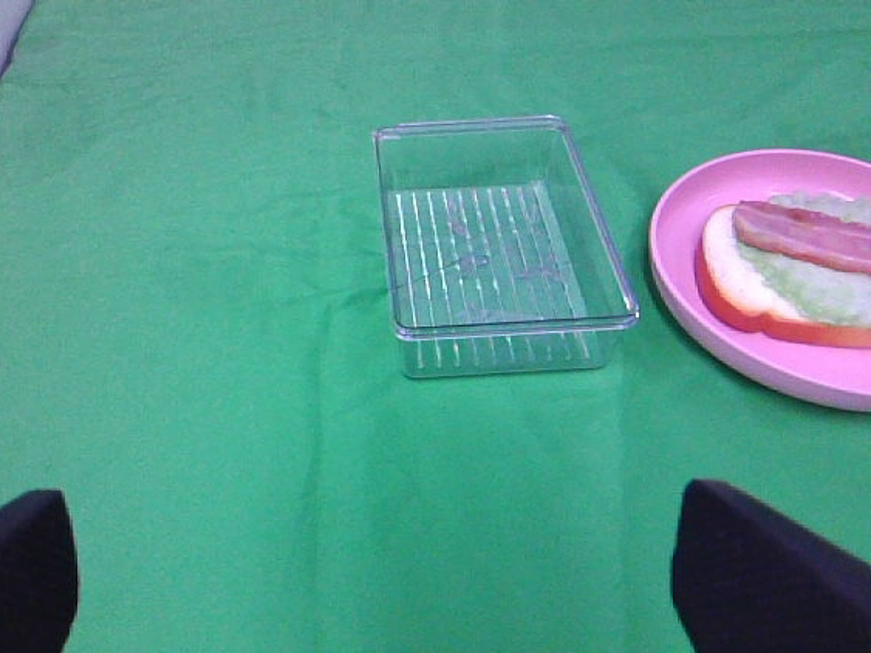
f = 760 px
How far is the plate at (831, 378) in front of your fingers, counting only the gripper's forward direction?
Estimated 11.6 inches.

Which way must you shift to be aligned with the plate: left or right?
Right, judging by the image.

